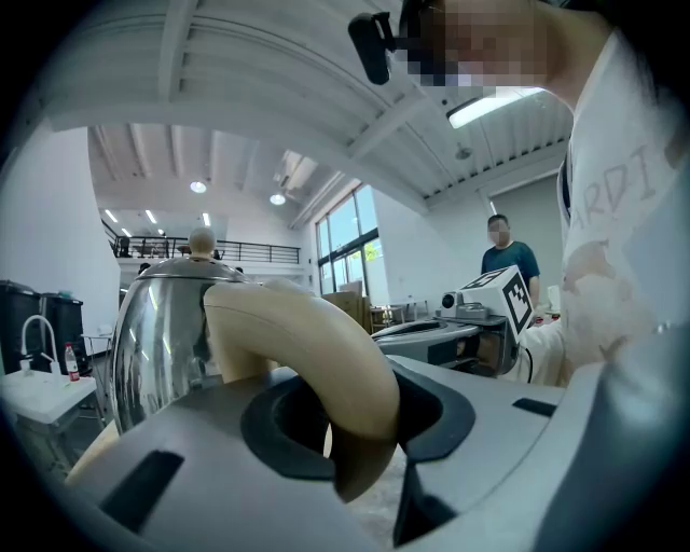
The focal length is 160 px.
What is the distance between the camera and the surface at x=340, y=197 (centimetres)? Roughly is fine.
535 centimetres
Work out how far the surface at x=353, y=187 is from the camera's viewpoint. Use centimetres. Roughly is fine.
487 centimetres
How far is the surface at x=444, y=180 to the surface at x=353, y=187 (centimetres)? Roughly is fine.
319 centimetres
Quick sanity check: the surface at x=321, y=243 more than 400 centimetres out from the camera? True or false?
true
